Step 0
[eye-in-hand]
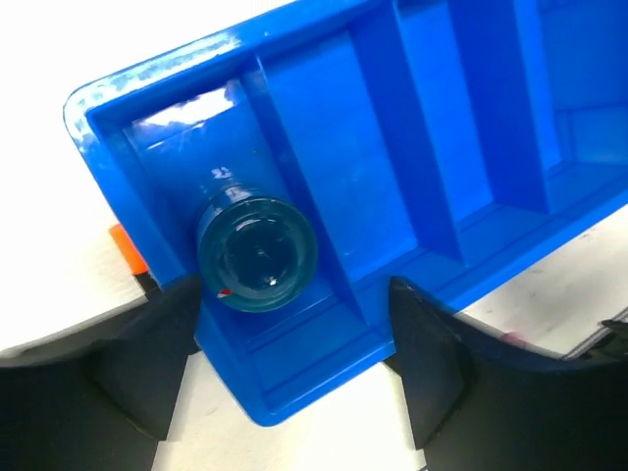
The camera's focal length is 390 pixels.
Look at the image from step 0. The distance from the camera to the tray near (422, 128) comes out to 23.8 cm.
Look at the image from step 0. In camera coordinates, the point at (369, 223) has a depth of 30.1 cm.
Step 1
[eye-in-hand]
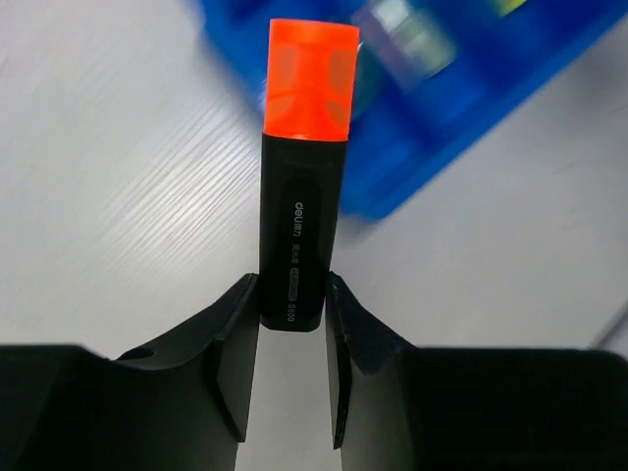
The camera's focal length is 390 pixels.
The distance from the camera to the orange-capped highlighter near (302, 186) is 12.3 cm.
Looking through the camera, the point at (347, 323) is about 9.4 cm away.
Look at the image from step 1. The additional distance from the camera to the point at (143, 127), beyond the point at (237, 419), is 20.5 cm.
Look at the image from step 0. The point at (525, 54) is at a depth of 24.9 cm.
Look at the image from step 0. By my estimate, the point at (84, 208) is 23.8 cm from the camera.
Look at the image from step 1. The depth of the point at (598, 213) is 35.9 cm.
